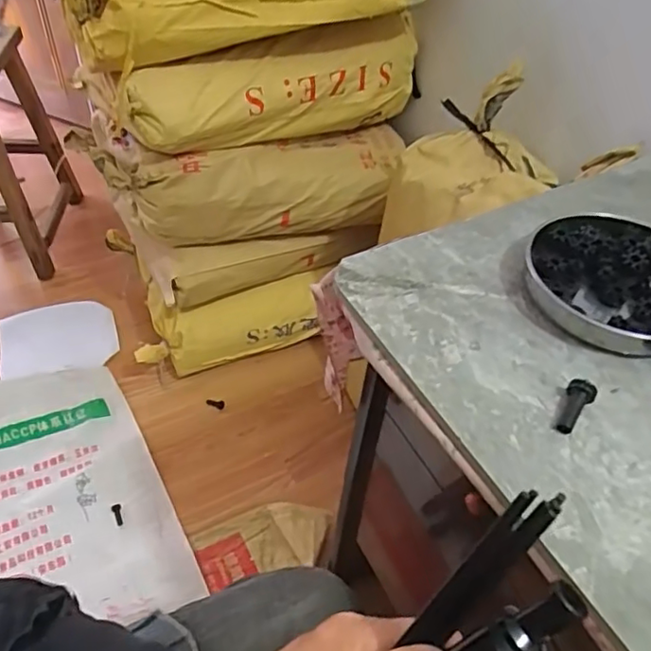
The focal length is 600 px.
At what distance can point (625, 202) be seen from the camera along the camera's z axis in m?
0.596

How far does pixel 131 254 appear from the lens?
5.084 feet

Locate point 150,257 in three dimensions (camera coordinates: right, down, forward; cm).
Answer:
(-37.1, -14.4, 124.6)

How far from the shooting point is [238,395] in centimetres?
136.8

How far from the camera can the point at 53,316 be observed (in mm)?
1490

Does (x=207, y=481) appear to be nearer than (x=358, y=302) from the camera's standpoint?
No

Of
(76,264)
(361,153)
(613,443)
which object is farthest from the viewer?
(76,264)

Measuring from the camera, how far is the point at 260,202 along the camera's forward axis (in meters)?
1.165

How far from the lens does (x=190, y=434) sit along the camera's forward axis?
1.282 metres

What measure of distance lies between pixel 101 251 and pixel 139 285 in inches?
6.95

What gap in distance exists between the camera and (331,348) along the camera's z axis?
594 mm

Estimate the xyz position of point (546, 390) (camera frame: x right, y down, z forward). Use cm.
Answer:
(15.3, 4.5, 43.8)

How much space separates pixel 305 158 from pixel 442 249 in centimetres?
72.7

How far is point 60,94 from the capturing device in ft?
6.752

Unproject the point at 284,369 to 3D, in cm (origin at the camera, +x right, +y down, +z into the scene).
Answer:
(-9.9, 10.3, 142.6)

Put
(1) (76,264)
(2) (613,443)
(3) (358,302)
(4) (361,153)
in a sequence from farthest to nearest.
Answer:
(1) (76,264) → (4) (361,153) → (3) (358,302) → (2) (613,443)

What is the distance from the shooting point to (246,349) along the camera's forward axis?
136.9 cm

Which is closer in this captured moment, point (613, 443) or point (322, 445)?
point (613, 443)

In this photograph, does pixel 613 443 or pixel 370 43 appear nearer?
pixel 613 443

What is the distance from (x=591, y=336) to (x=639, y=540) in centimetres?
15.0

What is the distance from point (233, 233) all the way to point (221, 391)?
38.5 cm

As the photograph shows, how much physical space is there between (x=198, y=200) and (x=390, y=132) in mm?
492

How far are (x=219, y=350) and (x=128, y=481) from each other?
336 mm
